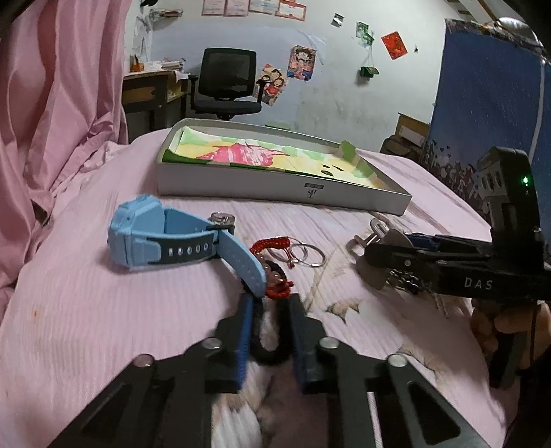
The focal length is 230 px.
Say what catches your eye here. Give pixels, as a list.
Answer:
- black band (267, 354)

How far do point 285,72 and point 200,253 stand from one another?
2220mm

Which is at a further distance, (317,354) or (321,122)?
(321,122)

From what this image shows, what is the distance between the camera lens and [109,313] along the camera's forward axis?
0.286 ft

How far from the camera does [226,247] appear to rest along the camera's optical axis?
0.132 metres

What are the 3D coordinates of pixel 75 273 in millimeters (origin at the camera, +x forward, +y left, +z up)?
(102, 130, -29)

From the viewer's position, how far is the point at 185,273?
0.122 meters

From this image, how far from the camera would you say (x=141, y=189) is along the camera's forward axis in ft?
0.669

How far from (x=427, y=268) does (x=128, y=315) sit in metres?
0.179

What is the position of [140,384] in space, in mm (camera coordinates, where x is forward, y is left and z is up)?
(47, 42, -49)

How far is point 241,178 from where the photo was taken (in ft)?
0.707

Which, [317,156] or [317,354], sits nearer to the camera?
[317,354]

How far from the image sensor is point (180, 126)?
1.159 feet

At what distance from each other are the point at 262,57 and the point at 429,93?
2.248m

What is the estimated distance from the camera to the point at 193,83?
4.447 feet

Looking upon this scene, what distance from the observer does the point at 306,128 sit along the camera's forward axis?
2.192 m

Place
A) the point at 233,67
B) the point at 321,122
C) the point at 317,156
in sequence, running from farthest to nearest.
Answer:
the point at 321,122, the point at 233,67, the point at 317,156

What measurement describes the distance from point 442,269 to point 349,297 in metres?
0.062
